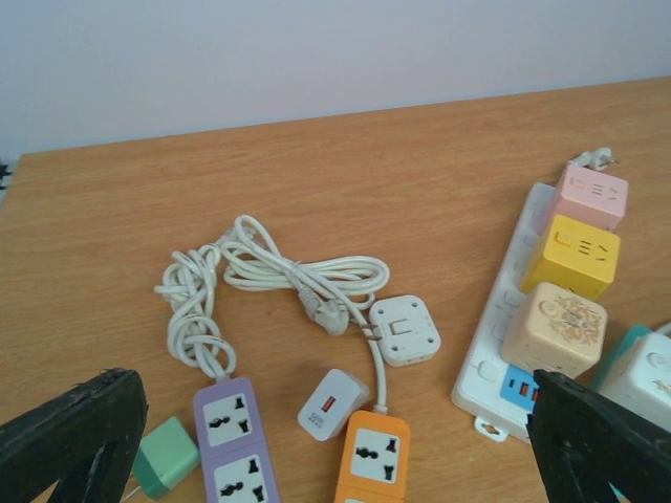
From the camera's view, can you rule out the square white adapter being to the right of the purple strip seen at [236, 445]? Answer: no
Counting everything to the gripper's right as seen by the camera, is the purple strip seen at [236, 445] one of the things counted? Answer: no
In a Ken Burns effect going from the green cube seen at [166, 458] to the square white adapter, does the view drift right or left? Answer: right
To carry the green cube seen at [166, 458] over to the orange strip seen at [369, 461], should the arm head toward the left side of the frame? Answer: no
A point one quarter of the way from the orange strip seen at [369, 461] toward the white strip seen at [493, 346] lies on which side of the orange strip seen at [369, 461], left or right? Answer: right
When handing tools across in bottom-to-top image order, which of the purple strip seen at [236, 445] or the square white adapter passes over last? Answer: the square white adapter
